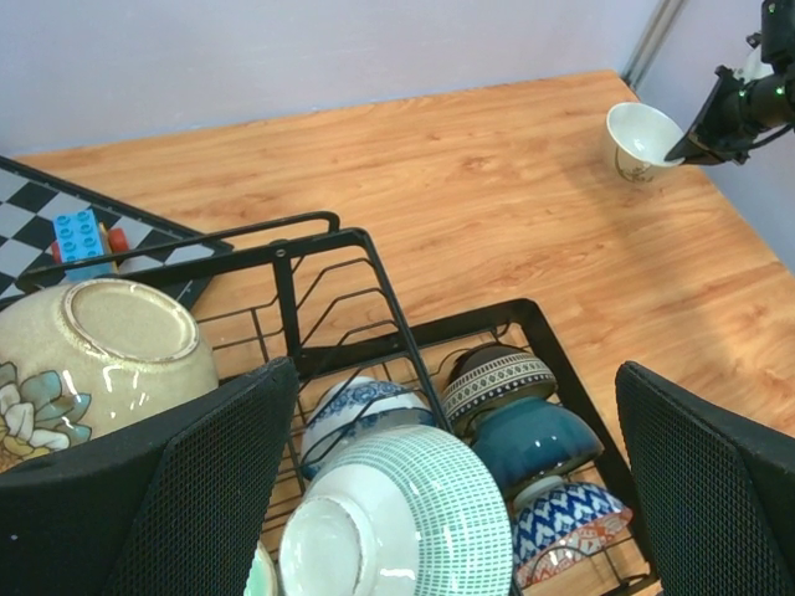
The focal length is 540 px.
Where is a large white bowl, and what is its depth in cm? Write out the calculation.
Location: (398, 527)
Opposite edges: (295, 510), (506, 510)
Size in the image = 506 - 295 = 211 px
Physical size: about 8.9 cm
Distance = focal length * physical size / size in the image = 540 * 8.9 / 211 = 22.8 cm
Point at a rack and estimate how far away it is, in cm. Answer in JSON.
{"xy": [321, 317], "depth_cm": 58.1}
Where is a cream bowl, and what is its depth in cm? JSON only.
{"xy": [90, 356], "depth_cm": 21.8}
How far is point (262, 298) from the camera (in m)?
0.580
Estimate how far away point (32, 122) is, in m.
0.591
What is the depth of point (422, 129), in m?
0.770
